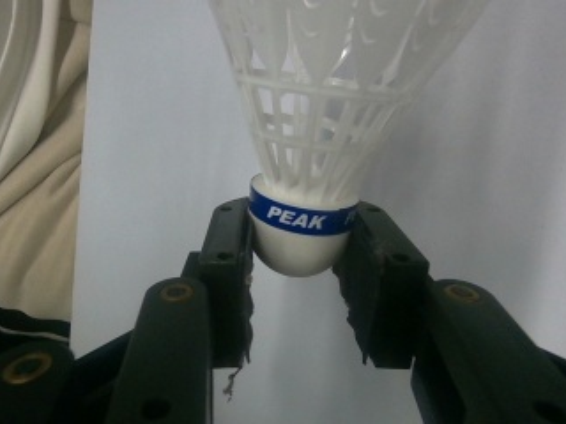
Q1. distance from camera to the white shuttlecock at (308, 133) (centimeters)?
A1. 6.1 cm

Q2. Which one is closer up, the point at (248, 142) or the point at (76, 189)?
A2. the point at (248, 142)

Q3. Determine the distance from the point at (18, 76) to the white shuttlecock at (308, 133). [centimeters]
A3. 21.5 cm

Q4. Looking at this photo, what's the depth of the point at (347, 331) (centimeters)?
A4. 18.3 cm

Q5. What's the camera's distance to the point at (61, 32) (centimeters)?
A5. 21.0 cm

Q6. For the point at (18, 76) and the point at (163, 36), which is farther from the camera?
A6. the point at (18, 76)

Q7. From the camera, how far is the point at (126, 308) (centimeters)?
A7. 17.9 cm

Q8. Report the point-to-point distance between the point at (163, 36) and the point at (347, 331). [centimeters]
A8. 15.9 cm

